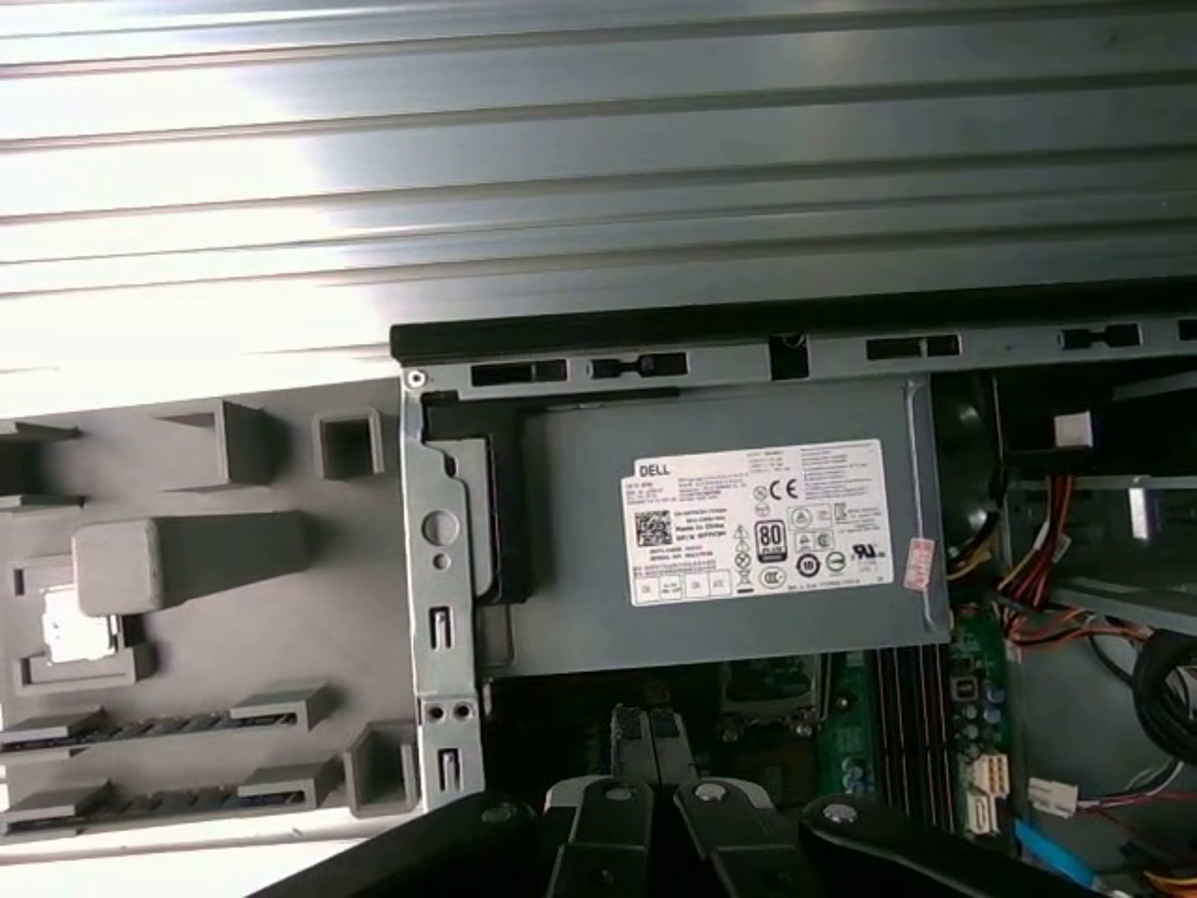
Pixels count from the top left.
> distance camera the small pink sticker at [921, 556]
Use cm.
Roughly 21.6 cm
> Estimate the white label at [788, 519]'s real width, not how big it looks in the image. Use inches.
Roughly 1.7 in
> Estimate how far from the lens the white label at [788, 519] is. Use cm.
Roughly 21.6 cm
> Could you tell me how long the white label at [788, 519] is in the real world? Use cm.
Roughly 7.8 cm
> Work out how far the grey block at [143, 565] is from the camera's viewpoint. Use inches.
Roughly 8.9 in
